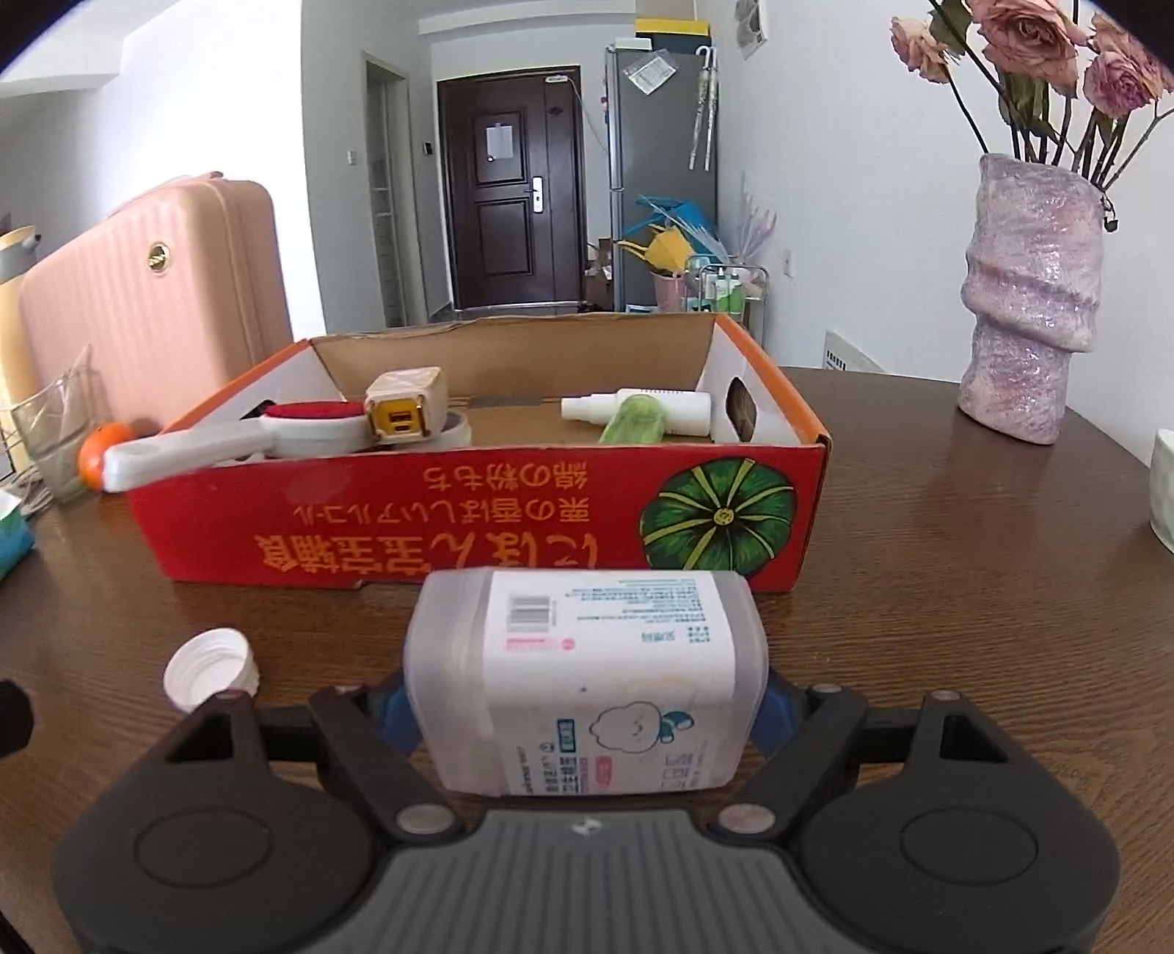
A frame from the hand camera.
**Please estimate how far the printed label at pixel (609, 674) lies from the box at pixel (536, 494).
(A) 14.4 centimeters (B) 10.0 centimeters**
(B) 10.0 centimeters

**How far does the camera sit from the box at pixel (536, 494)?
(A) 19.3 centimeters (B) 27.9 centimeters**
(A) 19.3 centimeters

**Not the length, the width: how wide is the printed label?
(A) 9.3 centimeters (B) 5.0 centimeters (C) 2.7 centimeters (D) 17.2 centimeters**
(B) 5.0 centimeters

